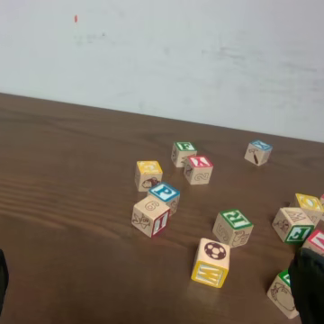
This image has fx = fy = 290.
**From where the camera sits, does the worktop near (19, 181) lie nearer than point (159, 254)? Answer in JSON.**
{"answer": false}

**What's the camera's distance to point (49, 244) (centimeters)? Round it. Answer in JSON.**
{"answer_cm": 30}

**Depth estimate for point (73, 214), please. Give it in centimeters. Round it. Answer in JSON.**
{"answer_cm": 34}

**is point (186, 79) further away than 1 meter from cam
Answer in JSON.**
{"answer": false}

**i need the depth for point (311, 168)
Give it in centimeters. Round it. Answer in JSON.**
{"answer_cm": 52}

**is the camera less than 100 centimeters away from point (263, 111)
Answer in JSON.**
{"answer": true}

